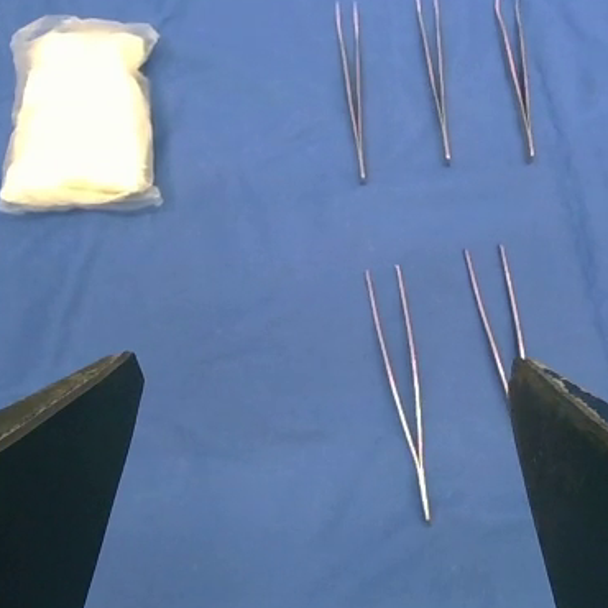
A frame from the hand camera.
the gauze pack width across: 77 mm
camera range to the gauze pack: 351 mm
